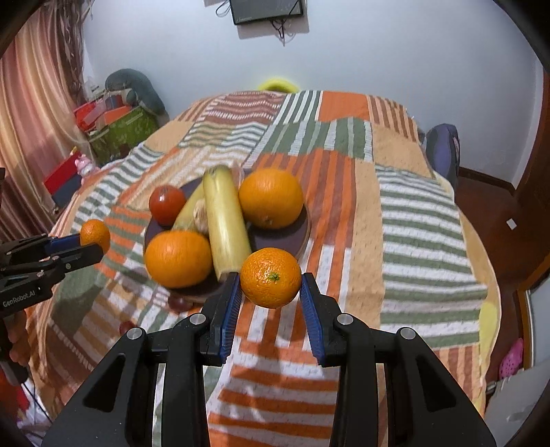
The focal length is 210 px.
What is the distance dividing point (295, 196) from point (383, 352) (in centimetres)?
16.1

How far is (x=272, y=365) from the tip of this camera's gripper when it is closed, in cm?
7.8

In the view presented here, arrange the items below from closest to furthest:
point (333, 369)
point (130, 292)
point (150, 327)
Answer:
point (333, 369), point (150, 327), point (130, 292)

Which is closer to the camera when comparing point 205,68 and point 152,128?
point 205,68

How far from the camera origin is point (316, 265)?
201 millimetres

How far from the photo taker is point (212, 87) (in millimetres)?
1169

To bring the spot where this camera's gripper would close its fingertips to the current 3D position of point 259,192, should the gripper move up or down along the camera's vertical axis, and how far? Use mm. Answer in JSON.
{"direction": "up", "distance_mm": 70}

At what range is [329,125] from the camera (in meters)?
0.375

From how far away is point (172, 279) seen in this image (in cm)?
15.7

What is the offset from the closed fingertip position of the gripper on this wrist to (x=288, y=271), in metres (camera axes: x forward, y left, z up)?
(-0.020, -0.009, 0.014)

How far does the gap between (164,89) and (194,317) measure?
68.15 inches

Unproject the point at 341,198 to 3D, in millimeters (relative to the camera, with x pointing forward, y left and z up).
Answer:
(247, -88, 35)

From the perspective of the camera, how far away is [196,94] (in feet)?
4.019

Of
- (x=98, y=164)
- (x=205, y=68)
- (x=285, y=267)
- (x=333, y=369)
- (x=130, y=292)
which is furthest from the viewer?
(x=98, y=164)

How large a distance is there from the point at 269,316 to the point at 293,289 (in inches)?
3.28

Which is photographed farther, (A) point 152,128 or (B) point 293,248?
(A) point 152,128

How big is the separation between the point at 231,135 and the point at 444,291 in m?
0.452

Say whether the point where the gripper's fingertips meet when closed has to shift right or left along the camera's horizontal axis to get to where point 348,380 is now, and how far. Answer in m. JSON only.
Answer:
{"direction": "right", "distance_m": 0.023}

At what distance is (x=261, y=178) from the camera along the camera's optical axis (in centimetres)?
20.1

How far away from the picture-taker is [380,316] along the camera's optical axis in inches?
6.16

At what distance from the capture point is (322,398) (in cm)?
11.7

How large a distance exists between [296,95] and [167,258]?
1.800 ft

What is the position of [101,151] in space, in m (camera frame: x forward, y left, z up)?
(1.175, 1.284, 0.586)

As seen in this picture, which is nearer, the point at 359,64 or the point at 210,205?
the point at 210,205

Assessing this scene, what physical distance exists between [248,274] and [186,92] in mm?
1598

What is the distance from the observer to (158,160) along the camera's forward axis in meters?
0.390

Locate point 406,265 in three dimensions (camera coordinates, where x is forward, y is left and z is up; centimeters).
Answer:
(18.1, -14.0, -3.9)
